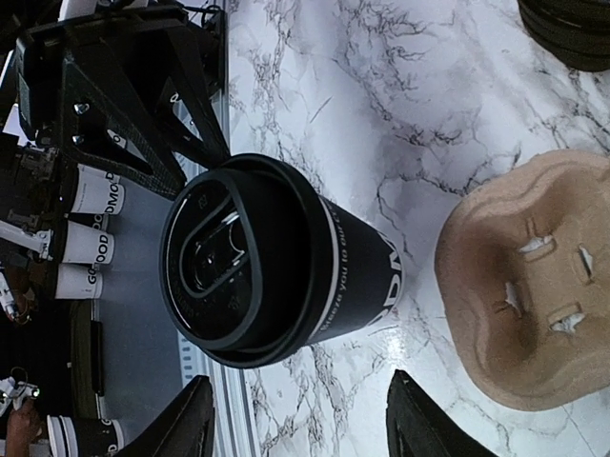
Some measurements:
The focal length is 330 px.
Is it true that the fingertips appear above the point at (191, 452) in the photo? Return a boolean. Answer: true
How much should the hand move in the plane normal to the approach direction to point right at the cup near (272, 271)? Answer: left 9 millimeters, up 31 millimeters
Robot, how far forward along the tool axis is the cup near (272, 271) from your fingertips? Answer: 23 millimeters
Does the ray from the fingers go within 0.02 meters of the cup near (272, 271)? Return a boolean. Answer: false
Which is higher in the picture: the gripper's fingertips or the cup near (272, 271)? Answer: the cup near (272, 271)
